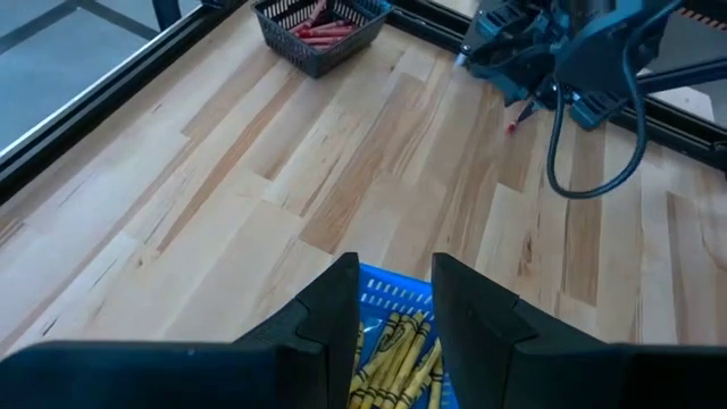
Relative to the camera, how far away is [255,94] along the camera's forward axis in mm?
434

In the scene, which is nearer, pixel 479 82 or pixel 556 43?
pixel 556 43

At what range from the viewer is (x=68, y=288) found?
0.961 feet

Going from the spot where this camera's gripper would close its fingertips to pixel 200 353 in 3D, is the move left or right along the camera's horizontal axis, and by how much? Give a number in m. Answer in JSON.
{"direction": "left", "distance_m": 0.026}

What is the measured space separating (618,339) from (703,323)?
0.115 m

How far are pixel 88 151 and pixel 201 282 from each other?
181 millimetres

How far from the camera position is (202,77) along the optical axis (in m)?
0.431

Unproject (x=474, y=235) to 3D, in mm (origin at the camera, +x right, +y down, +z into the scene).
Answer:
(116, 30, 393)

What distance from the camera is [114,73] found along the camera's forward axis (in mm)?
388

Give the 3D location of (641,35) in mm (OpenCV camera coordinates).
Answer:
(198, -124, 262)

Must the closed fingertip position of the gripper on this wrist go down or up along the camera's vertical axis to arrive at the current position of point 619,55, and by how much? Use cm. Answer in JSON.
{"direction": "up", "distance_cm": 13.5}

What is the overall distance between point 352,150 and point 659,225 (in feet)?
1.287

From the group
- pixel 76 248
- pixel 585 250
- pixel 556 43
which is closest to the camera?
pixel 76 248

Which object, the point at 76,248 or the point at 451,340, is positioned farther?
the point at 76,248

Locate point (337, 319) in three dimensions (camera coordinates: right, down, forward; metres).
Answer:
(-0.005, 0.020, 0.066)

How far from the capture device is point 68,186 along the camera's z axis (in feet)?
1.096

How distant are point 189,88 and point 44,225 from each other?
20.1cm

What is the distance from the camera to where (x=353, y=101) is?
46.0 centimetres

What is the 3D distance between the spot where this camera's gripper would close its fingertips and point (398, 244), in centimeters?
26.2

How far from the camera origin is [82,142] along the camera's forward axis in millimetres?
360

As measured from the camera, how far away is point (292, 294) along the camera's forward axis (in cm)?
32.6

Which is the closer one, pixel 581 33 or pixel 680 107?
pixel 581 33

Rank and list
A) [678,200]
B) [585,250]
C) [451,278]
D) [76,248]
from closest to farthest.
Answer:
[451,278] < [76,248] < [585,250] < [678,200]

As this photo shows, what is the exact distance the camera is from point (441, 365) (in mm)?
309

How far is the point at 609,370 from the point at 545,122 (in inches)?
21.34

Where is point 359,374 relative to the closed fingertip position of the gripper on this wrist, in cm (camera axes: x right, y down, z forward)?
(-1.5, 11.2, 18.0)

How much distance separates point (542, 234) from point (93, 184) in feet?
1.512
